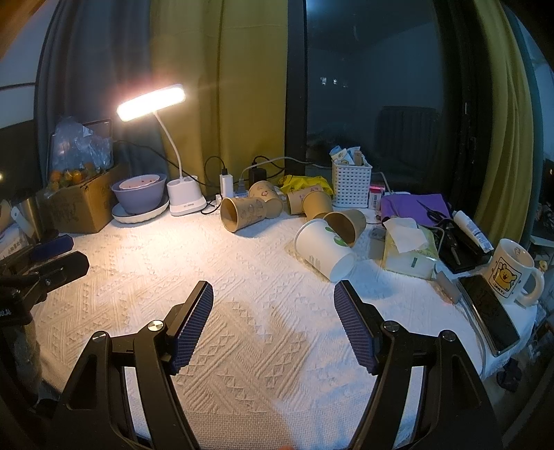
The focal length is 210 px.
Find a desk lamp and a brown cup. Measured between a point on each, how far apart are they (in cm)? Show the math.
Desk lamp: pixel (187, 199), depth: about 55.7 cm
Brown cup: pixel (239, 211), depth: about 42.0 cm
Offset in the image plane: about 17.8 cm
Depth offset = 55.7 - 42.0 = 13.7 cm
Straight-line distance = sqrt(offset in the image plane^2 + depth offset^2) = sqrt(17.8^2 + 13.7^2) = 22.5 cm
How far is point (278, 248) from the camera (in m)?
0.396
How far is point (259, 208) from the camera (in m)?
0.460
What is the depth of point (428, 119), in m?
0.674
